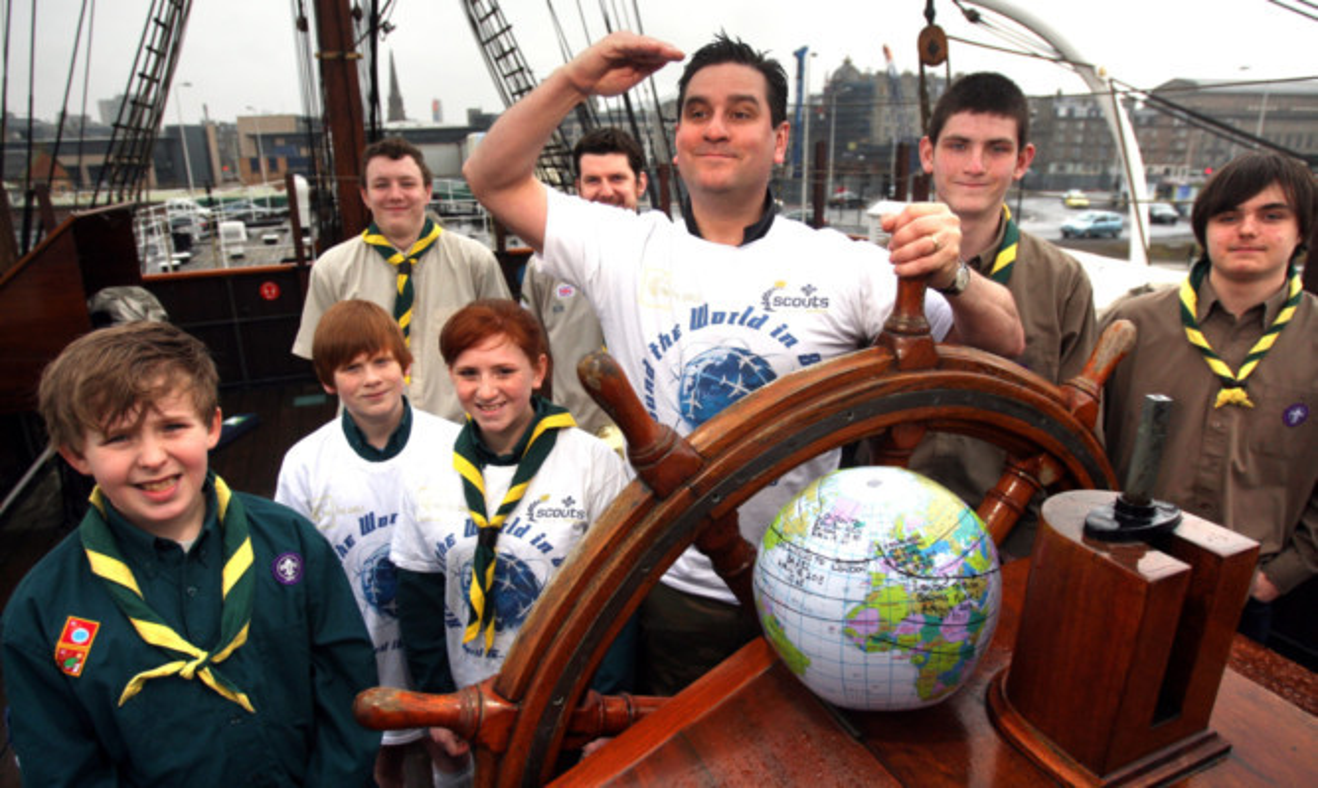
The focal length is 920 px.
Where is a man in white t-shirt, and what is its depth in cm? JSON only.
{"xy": [720, 283], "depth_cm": 127.7}
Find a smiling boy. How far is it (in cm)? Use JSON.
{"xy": [1002, 257], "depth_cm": 156.8}
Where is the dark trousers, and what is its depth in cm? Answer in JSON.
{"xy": [688, 636], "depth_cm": 137.1}
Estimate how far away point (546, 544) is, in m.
1.454
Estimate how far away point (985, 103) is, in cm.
162.8
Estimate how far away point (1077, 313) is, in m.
1.553
